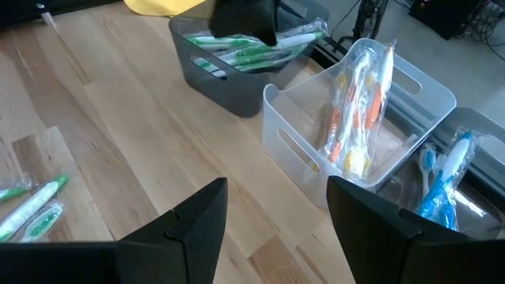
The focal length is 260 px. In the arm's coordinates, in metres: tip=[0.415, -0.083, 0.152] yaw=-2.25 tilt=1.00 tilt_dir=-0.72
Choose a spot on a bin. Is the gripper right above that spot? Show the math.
Bin: at (233, 90)
Going straight down, the gripper lands at: (258, 263)
Offset right in the image ≈ -0.031 m
Offset up in the image ≈ 0.179 m
Image right, in the arm's axes = (cos(yaw), sin(yaw)) = (cos(-2.25), sin(-2.25)) = (-0.628, -0.778)
Image up, in the arm's axes = (-sin(yaw), cos(yaw)) = (0.778, -0.628)
Move = offset right × image right + offset up × image up = -0.031 × (-0.628, -0.778) + 0.179 × (0.778, -0.628) = (0.159, -0.088) m
Goal = tip + move = (0.415, -0.083) + (0.159, -0.088) = (0.574, -0.171) m
Length of the move = √(0.159² + (-0.088)²) = 0.182 m
Lined up (within 0.02 m)? 0.182 ≥ 0.02, so no
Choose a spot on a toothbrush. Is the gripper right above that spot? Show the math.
Toothbrush: at (43, 223)
Going straight down, the gripper lands at: (258, 263)
Offset right in the image ≈ -0.192 m
Offset up in the image ≈ 0.025 m
Image right, in the arm's axes = (cos(yaw), sin(yaw)) = (cos(-2.25), sin(-2.25)) = (-0.628, -0.778)
Image up, in the arm's axes = (-sin(yaw), cos(yaw)) = (0.778, -0.628)
Move = offset right × image right + offset up × image up = -0.192 × (-0.628, -0.778) + 0.025 × (0.778, -0.628) = (0.140, 0.134) m
Goal = tip + move = (0.415, -0.083) + (0.140, 0.134) = (0.555, 0.051) m
Length of the move = √(0.140² + 0.134²) = 0.194 m
Lined up (within 0.02 m)? 0.194 ≥ 0.02, so no
